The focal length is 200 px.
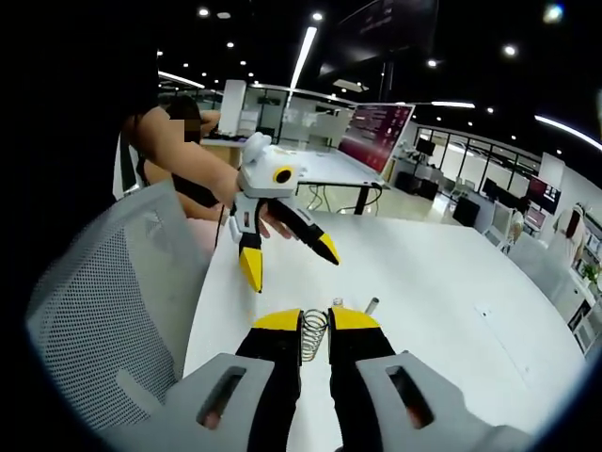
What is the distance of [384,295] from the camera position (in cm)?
34.8

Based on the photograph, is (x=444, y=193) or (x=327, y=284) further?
(x=444, y=193)

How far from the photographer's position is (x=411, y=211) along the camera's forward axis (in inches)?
134.46

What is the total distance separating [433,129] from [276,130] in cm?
484.3

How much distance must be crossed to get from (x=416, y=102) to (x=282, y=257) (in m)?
5.61

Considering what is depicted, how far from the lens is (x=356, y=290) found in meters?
0.35

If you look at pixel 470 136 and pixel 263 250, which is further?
pixel 470 136

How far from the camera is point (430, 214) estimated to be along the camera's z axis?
11.500 feet

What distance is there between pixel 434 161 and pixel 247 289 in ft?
21.44

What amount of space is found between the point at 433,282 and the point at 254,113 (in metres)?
5.90

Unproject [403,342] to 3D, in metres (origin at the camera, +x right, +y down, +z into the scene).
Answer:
(0.151, 0.191, 0.250)

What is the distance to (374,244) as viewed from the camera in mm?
518

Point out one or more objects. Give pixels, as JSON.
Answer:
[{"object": "mesh chair", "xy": [114, 301]}]

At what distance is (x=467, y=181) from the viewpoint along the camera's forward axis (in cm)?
408.6

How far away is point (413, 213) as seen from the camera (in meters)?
3.32

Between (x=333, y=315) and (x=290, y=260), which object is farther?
(x=290, y=260)

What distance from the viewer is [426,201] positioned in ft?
14.57

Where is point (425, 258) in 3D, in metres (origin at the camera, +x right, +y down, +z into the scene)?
(0.331, 0.103, 0.493)
